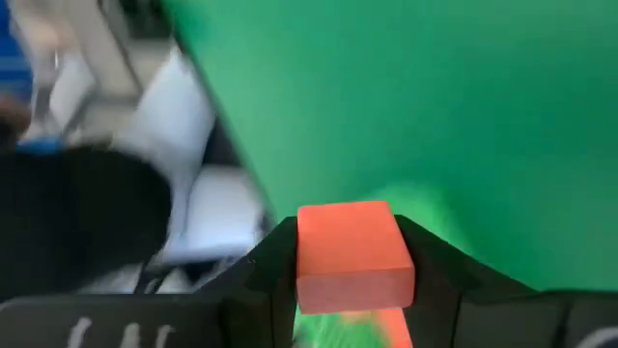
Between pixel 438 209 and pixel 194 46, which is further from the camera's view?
pixel 194 46

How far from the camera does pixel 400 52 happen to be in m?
0.170

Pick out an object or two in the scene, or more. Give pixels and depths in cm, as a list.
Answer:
- red block [352,253]: 8.1 cm

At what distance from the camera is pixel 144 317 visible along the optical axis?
0.035 metres

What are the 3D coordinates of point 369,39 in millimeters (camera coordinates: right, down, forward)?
(34, -79, 178)

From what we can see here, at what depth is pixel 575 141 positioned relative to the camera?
0.443 ft

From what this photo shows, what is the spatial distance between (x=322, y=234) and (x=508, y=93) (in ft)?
0.394

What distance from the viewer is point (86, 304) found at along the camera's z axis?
3.4 centimetres

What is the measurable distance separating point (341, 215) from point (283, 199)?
0.160 meters

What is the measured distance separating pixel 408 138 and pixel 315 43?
0.280ft

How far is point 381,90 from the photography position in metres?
0.181

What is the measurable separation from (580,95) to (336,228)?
0.407 feet

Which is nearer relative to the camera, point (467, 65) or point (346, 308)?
point (346, 308)

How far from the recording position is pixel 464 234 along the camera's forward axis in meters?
0.174

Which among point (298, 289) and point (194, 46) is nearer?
point (298, 289)

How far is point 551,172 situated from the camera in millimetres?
143

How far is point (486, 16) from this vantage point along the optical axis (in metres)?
0.143

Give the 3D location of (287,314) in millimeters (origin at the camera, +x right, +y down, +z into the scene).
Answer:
(-6, 35, 78)
